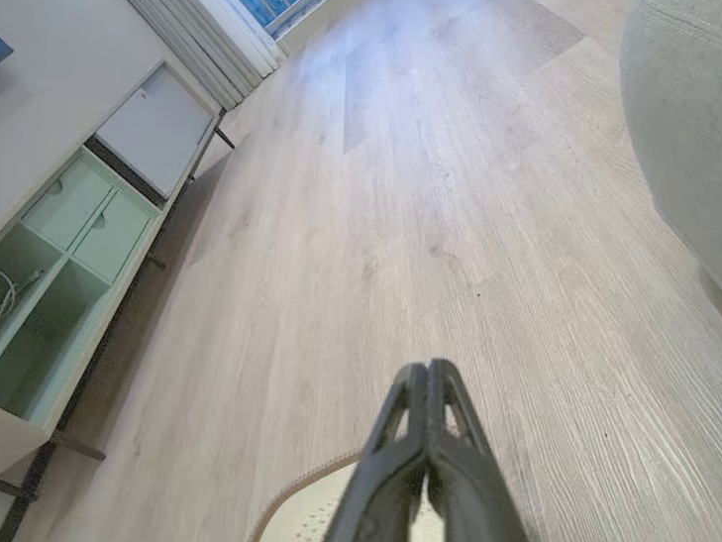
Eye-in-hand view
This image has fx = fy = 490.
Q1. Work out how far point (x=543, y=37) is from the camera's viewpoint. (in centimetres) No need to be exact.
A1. 132

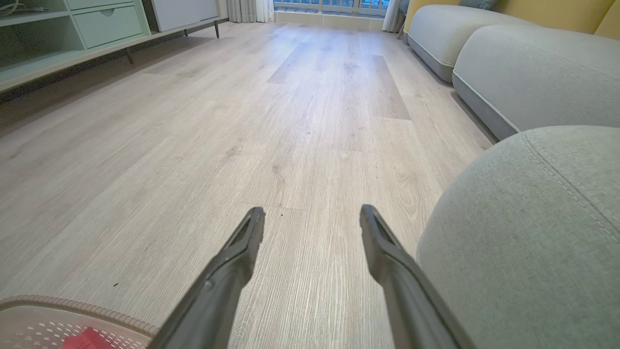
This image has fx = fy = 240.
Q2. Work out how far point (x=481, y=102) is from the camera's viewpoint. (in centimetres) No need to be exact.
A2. 102

